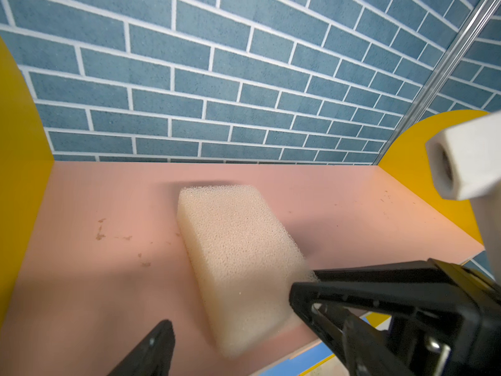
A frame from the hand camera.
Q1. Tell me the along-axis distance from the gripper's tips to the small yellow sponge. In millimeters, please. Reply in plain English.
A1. Along the gripper's pointing direction, the small yellow sponge lies ahead of the fingertips by 44 millimeters.

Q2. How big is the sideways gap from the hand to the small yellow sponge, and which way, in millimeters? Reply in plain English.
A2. The horizontal offset in the image from the tool tip to the small yellow sponge is 4 millimeters to the left.

